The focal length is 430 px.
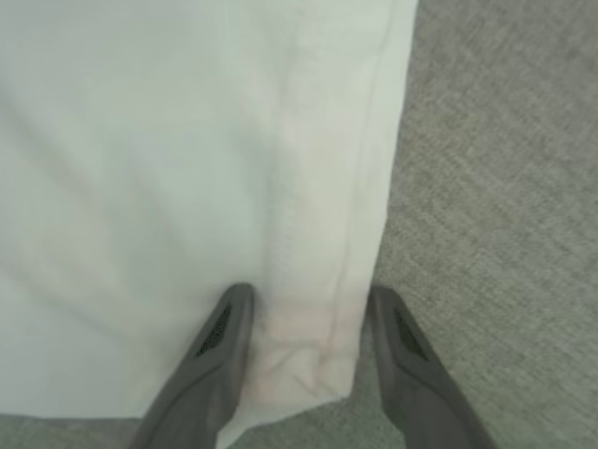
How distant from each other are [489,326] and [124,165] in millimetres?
87

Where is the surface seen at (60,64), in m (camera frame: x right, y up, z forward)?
(-0.048, 0.032, 0.087)

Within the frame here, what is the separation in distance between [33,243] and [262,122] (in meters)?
0.057

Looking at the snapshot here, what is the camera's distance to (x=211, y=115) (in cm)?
8.9

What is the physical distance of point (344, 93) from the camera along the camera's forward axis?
88mm

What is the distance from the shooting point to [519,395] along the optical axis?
3.82 inches

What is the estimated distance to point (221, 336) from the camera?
8.7cm

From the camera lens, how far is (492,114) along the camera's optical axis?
0.291 ft

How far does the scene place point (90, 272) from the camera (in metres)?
0.094

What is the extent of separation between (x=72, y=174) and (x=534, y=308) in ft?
0.346

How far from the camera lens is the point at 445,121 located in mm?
88

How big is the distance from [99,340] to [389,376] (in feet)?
0.215

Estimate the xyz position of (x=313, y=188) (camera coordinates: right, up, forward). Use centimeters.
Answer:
(0.3, 0.7, 9.0)

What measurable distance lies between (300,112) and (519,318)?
6.6 cm

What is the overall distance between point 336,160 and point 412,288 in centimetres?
3.2

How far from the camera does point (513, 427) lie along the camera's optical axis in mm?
98

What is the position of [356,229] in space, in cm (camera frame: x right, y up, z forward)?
(1.2, -0.1, 9.2)

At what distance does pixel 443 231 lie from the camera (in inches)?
3.58
